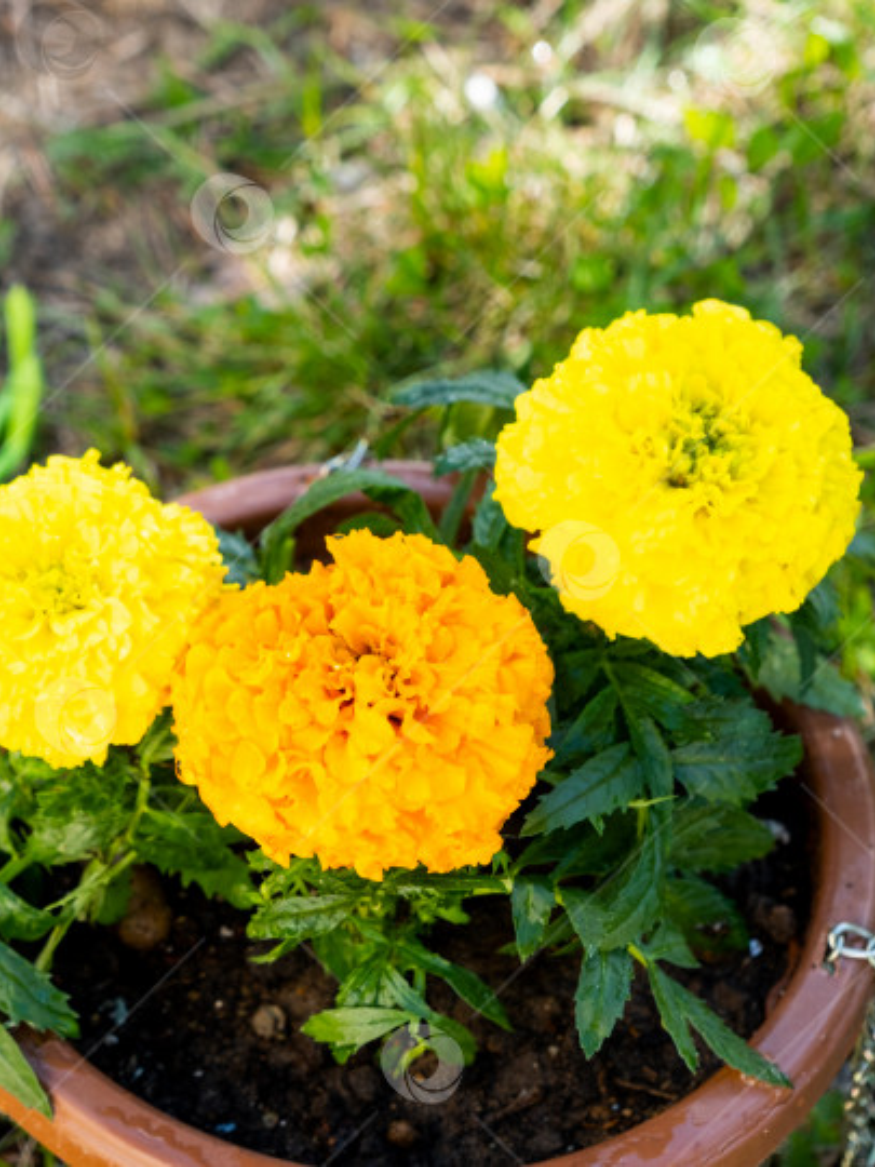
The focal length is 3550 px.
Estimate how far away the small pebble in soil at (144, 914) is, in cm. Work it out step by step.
Edge pixels: (155, 872), (132, 949)
Physical size ≈ 2.0 cm
Apparent size = √((155 − 132)² + (949 − 872)²) = 80 px
Distance = focal length × physical size ÷ apparent size = 3550 × 2.0 ÷ 80 = 88.8 cm
